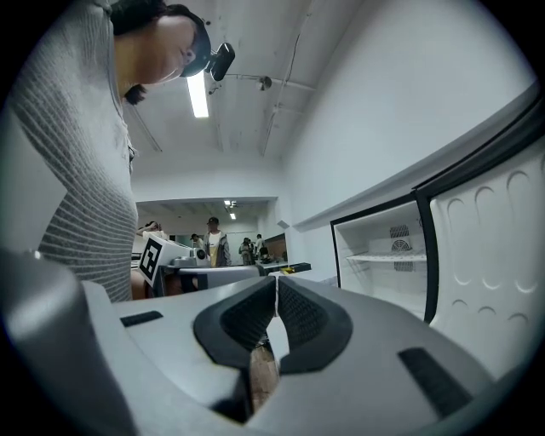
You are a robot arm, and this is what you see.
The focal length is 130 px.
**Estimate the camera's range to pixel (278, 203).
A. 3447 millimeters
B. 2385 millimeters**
B

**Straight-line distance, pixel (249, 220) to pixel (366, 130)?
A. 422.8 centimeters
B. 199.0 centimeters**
A

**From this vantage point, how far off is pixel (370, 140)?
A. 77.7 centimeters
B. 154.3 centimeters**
A

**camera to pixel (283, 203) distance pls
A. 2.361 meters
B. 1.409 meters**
A

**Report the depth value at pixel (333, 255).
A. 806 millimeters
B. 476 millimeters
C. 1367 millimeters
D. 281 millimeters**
C

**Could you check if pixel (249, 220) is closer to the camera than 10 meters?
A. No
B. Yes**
B

